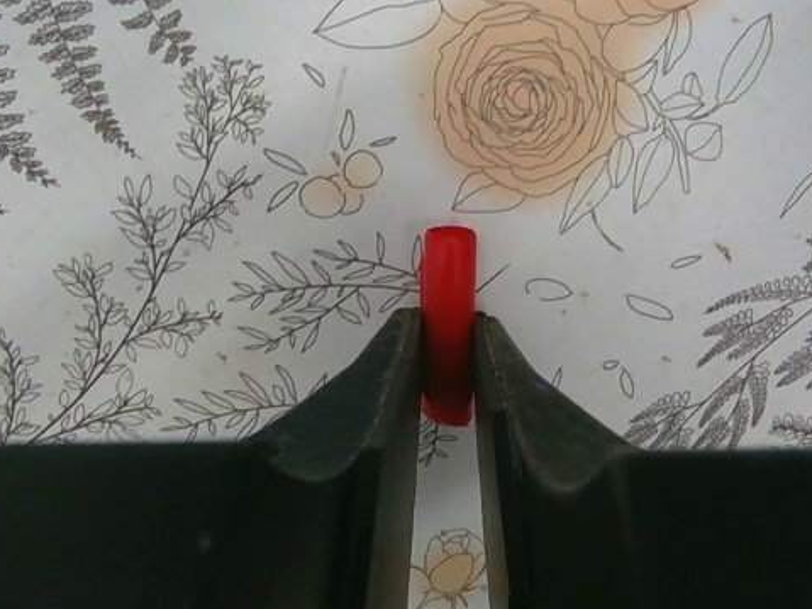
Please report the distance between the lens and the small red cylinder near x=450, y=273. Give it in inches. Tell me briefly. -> In this image, the depth of the small red cylinder near x=450, y=273 is roughly 5.3 inches.
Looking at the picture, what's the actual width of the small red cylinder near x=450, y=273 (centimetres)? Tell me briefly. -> The true width of the small red cylinder near x=450, y=273 is 1.0 centimetres.
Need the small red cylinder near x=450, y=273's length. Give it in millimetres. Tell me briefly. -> At its longest, the small red cylinder near x=450, y=273 measures roughly 43 millimetres.
